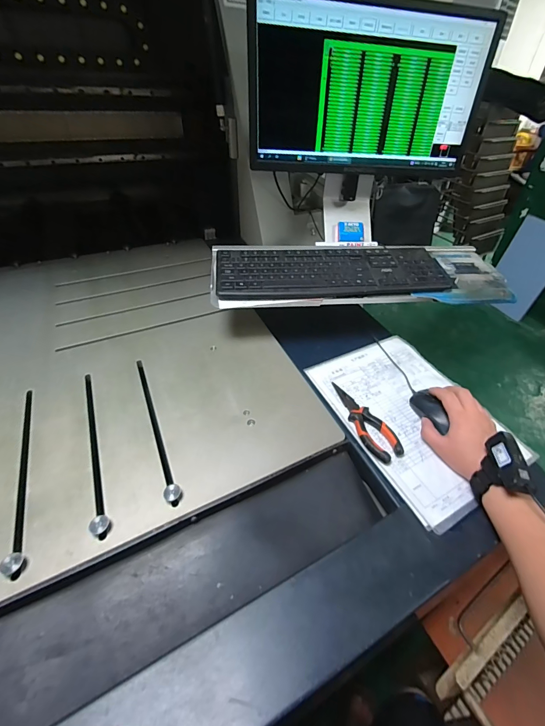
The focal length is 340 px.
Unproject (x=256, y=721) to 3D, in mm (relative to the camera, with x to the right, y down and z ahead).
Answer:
(-10, 300, 327)

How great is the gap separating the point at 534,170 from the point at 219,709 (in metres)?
2.71

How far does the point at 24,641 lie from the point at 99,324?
479mm

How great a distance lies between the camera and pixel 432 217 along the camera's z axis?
7.644 ft

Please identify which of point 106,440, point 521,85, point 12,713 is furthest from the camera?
point 521,85

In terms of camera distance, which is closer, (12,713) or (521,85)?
(12,713)

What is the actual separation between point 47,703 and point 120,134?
1.23 meters

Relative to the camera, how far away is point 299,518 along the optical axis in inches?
18.02

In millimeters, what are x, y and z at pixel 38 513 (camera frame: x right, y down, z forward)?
(-264, 168, 445)

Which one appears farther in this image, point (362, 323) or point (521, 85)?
point (521, 85)

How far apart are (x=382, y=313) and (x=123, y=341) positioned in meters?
1.87

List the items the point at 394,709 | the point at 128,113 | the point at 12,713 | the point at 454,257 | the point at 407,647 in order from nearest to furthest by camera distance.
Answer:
the point at 12,713 → the point at 394,709 → the point at 454,257 → the point at 407,647 → the point at 128,113

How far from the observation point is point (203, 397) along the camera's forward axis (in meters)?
0.57

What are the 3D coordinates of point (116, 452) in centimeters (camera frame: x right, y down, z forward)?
(-20.5, 11.5, 50.1)

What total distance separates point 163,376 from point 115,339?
0.15 m

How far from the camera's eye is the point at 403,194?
2.21 metres

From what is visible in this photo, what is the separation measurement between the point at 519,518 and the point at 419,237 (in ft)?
7.66

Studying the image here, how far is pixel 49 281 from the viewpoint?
0.81 metres

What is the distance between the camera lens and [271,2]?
0.47 m

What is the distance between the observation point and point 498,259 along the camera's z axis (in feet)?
7.22

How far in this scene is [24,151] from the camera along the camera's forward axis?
39.48 inches

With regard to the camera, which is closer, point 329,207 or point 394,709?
point 394,709

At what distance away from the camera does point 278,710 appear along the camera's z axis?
0.33 m
